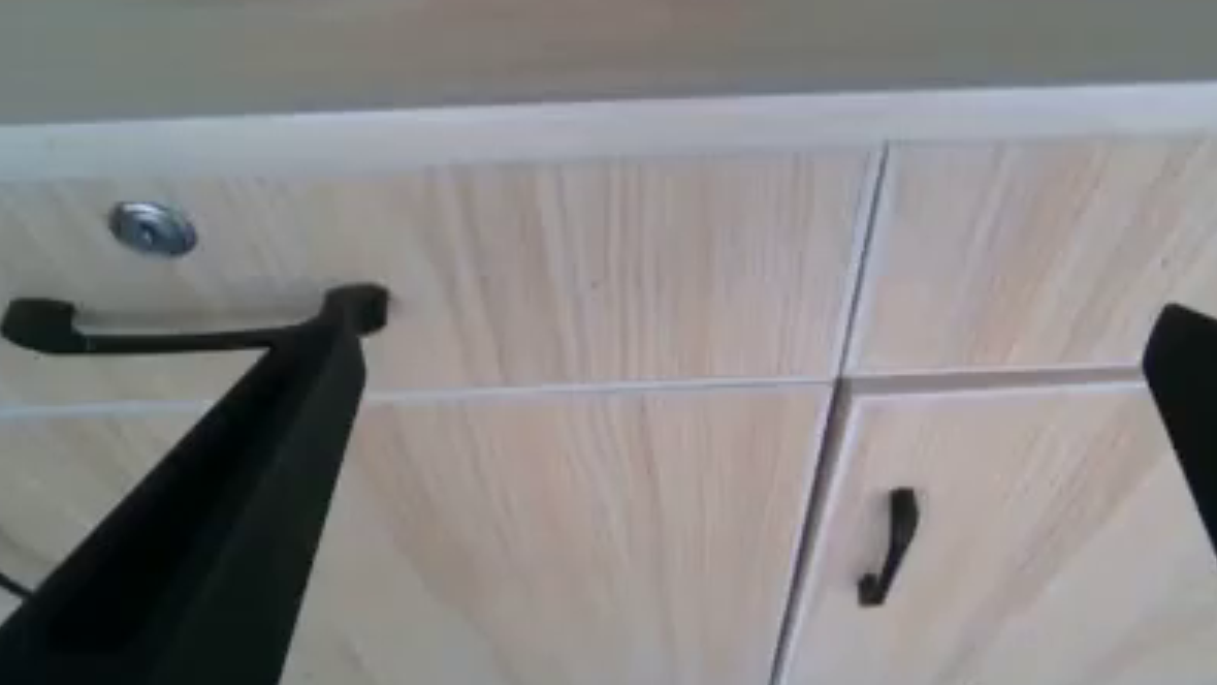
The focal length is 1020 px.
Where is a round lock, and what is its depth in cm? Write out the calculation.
Location: (150, 227)
Endpoints: (109, 229), (193, 229)
Size in pixels = 193 - 109 = 84 px
Actual size ≈ 2.4 cm
Depth = focal length * actual size / size in pixels = 1020 * 2.4 / 84 = 29.1 cm
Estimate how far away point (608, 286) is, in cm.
34.2
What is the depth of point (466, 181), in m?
0.292
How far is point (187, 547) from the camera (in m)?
0.087
